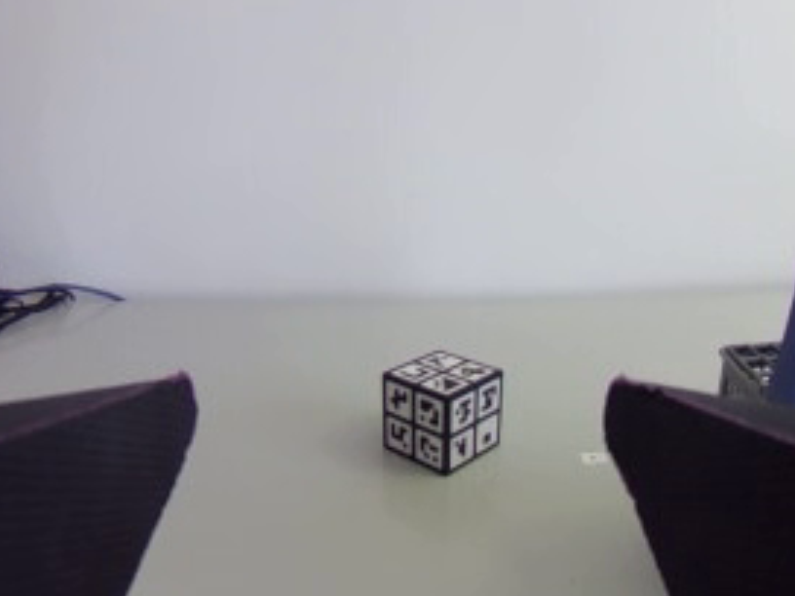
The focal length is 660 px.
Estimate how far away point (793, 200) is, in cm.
80.6
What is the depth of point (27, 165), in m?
0.779
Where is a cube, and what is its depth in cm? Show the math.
Location: (439, 387)
Endpoints: (384, 413), (501, 413)
Apparent size = 501 - 384 = 117 px
Physical size ≈ 8.1 cm
Depth = focal length * physical size / apparent size = 660 * 8.1 / 117 = 45.7 cm
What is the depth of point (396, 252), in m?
0.811
